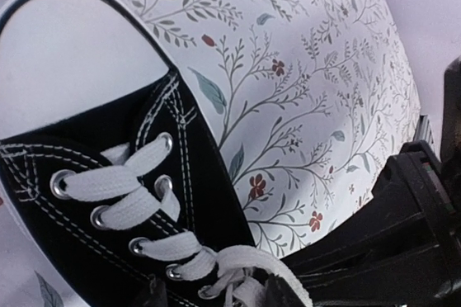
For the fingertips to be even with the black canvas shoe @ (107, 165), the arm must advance 0.3 in.
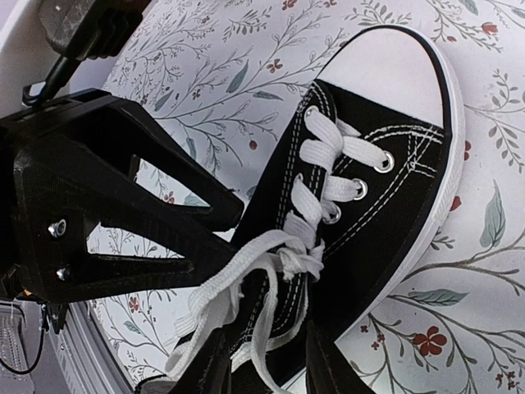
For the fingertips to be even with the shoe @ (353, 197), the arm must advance 1.6 in.
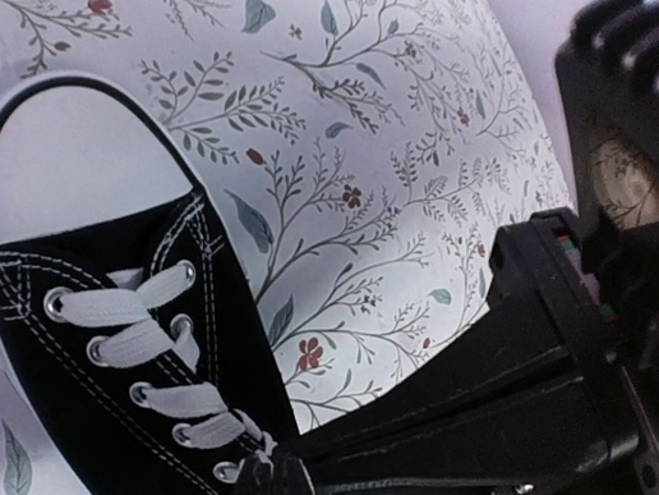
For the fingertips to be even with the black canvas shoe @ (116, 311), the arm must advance 1.1 in.
